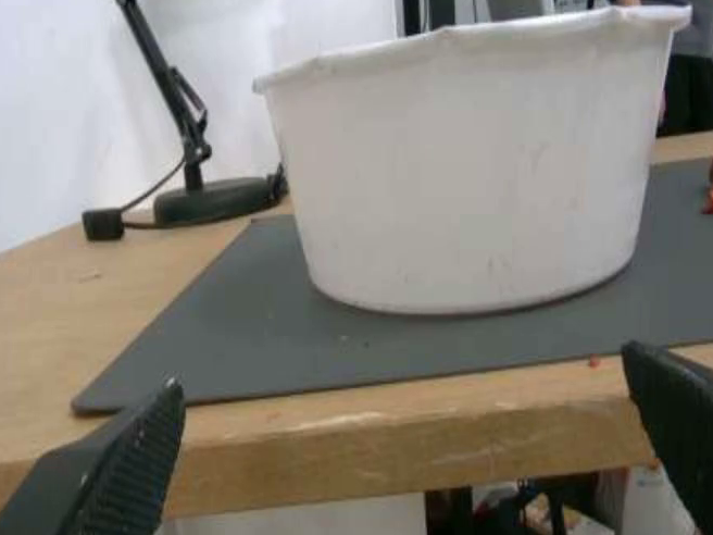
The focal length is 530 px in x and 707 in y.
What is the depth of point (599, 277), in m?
0.25
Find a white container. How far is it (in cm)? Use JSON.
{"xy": [470, 160], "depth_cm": 22.3}
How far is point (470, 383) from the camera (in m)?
0.18
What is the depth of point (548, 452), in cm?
16.4
